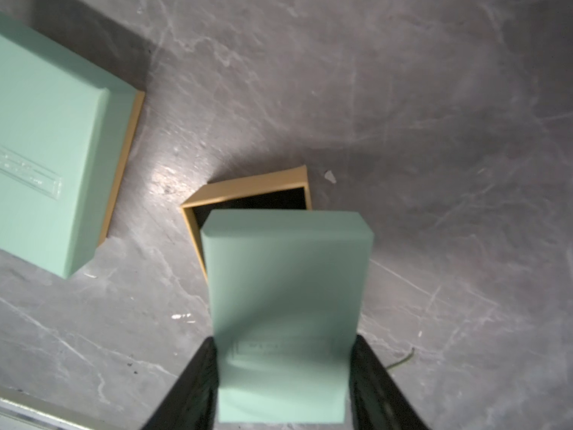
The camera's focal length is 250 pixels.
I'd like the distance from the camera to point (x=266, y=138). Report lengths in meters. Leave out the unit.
0.109

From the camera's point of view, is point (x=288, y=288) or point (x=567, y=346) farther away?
point (x=567, y=346)

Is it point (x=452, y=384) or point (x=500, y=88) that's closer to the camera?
point (x=500, y=88)

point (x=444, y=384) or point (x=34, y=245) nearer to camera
point (x=34, y=245)

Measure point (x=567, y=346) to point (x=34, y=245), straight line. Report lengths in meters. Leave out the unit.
0.265

